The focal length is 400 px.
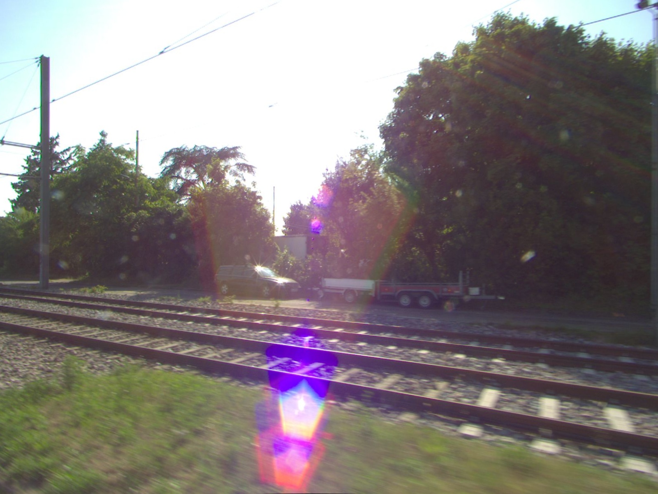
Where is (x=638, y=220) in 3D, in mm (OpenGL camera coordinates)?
(10090, 810, -13797)

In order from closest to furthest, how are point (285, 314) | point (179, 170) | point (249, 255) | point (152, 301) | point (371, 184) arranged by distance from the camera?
point (285, 314)
point (152, 301)
point (371, 184)
point (249, 255)
point (179, 170)

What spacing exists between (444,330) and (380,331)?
158cm

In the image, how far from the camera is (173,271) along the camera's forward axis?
30946mm

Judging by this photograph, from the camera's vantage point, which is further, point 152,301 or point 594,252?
point 152,301

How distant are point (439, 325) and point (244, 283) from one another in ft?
35.6

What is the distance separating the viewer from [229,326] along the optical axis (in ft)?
33.5

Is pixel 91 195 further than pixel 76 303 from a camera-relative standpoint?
Yes

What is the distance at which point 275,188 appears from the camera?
47.9 metres

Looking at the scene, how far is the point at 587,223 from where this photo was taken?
16283mm

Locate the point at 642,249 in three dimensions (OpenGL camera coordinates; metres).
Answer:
(10.10, -0.08, -13.61)

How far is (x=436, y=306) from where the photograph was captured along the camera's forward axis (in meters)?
16.0

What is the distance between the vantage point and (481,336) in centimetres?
883

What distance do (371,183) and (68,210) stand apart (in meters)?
21.9

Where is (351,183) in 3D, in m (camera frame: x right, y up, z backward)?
(1.25, 3.40, -22.63)

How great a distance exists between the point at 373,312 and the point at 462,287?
3268 millimetres

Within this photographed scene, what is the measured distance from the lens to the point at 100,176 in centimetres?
2847

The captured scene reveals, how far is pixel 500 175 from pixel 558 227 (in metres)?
2.71

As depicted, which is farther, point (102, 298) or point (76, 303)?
point (102, 298)

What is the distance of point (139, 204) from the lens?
31.4m

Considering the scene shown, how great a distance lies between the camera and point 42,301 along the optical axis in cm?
1533

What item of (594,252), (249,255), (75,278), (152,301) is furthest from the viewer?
(75,278)

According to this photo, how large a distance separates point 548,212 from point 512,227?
1.42 m
